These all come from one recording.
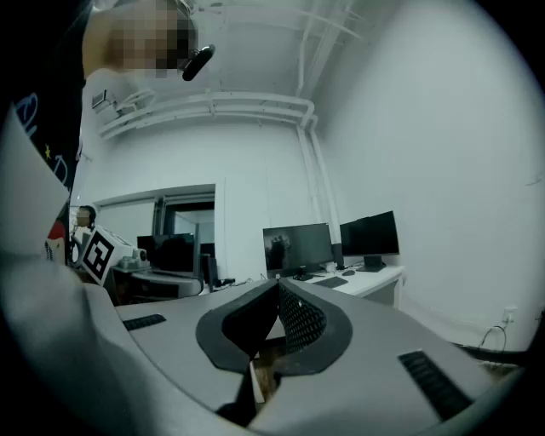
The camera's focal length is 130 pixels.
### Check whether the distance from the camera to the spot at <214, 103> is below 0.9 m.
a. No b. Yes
a.

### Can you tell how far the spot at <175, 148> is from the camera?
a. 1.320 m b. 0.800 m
a.

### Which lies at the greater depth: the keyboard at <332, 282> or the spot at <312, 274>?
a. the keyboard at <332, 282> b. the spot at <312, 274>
b.

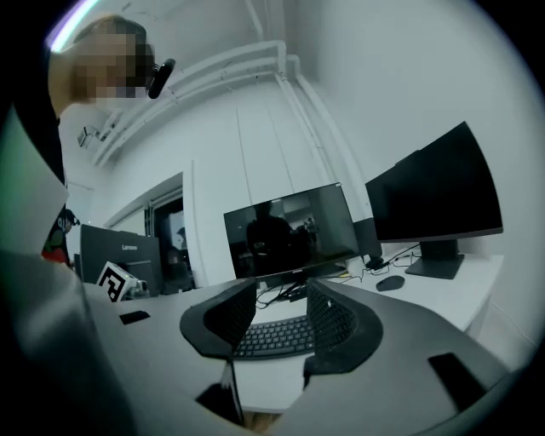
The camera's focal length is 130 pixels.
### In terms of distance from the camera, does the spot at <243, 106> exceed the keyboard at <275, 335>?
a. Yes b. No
a.

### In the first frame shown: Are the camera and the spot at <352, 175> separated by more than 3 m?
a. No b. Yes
a.

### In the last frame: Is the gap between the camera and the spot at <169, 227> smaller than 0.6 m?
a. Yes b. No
b.

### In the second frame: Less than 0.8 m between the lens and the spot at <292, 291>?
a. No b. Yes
b.

